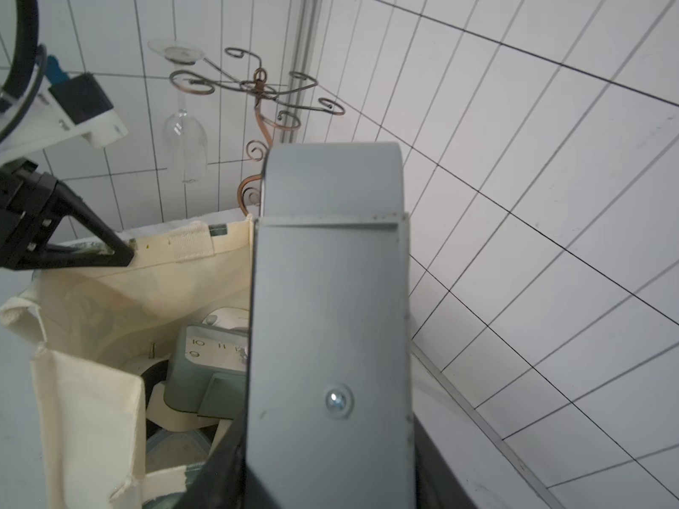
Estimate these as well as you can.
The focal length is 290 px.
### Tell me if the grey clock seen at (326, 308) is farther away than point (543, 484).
No.

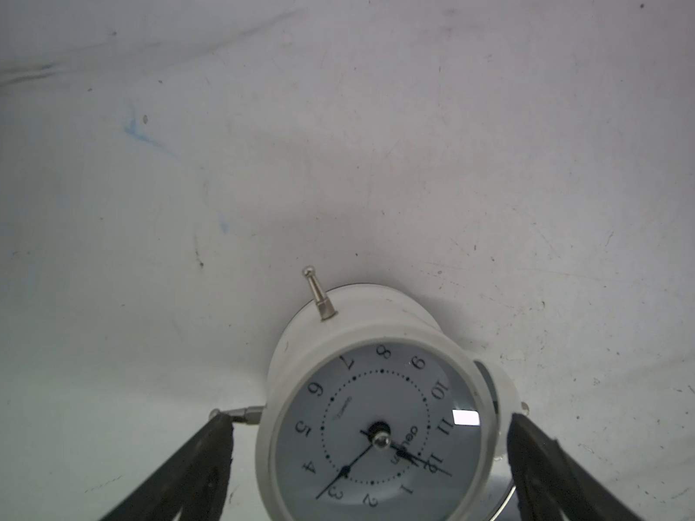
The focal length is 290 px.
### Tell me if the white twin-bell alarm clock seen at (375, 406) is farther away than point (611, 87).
No.

